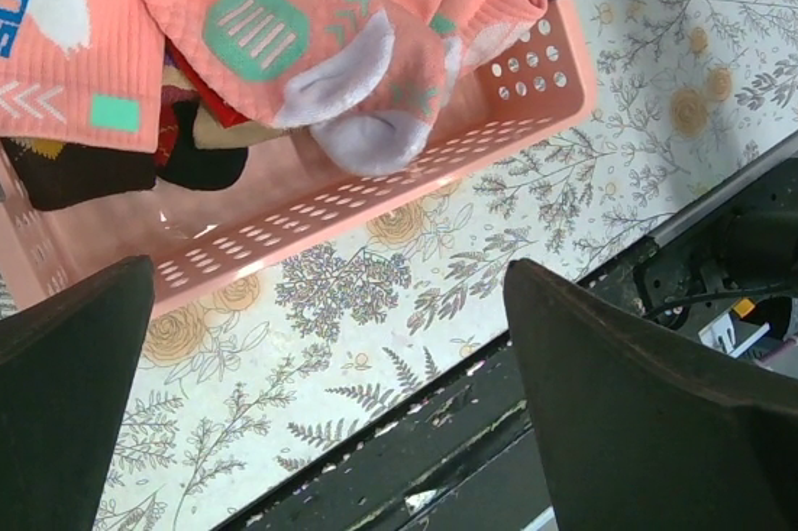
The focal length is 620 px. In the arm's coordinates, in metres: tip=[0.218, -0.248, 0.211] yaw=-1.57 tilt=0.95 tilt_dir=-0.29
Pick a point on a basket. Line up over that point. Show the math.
Basket: pixel (270, 201)
Going straight down, the gripper lands at: (195, 232)
Gap right in the picture ≈ 0.041 m
Gap up in the picture ≈ 0.017 m
Picture right, in the arm's axes = (cos(yaw), sin(yaw)) = (cos(-1.57), sin(-1.57)) = (0.001, -1.000)
Picture up, in the arm's axes = (-sin(yaw), cos(yaw)) = (1.000, 0.001)
Move = gap right × picture right + gap up × picture up = 0.041 × (0.001, -1.000) + 0.017 × (1.000, 0.001) = (0.017, -0.041) m
Target = tip + move = (0.218, -0.248) + (0.017, -0.041) = (0.235, -0.289) m
Length of the move = √(0.017² + (-0.041)²) = 0.044 m
Lined up to begin with (within 0.02 m)? 0.044 ≥ 0.02, so no
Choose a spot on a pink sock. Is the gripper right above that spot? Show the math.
Pink sock: pixel (278, 25)
Going straight down, the gripper lands at: (195, 232)
Gap right in the picture ≈ 0.031 m
Gap up in the picture ≈ 0.102 m
Picture right, in the arm's axes = (cos(yaw), sin(yaw)) = (cos(-1.57), sin(-1.57)) = (0.001, -1.000)
Picture up, in the arm's axes = (-sin(yaw), cos(yaw)) = (1.000, 0.001)
Move = gap right × picture right + gap up × picture up = 0.031 × (0.001, -1.000) + 0.102 × (1.000, 0.001) = (0.102, -0.031) m
Target = tip + move = (0.218, -0.248) + (0.102, -0.031) = (0.320, -0.279) m
Length of the move = √(0.102² + (-0.031)²) = 0.107 m
Lined up (within 0.02 m)? 0.107 ≥ 0.02, so no
